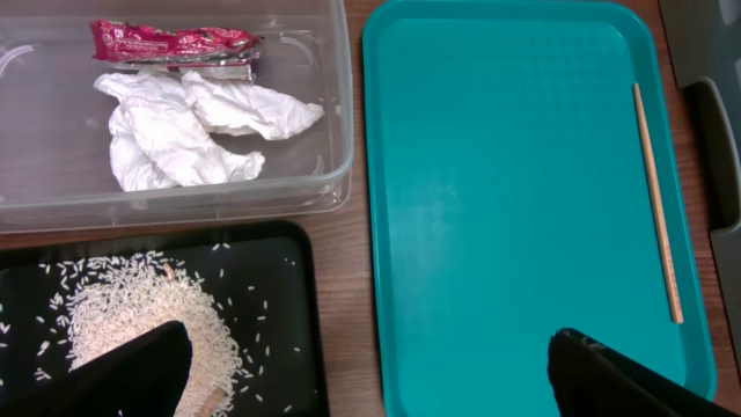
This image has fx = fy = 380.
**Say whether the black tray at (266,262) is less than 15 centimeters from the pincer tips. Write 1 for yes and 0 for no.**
0

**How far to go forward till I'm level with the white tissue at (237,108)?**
0.232 meters

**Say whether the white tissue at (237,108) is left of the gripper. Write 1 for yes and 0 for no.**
1

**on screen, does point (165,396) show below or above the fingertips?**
below

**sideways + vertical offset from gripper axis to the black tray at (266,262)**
0.090 meters left; 0.111 meters down

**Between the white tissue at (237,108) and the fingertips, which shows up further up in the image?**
the white tissue at (237,108)

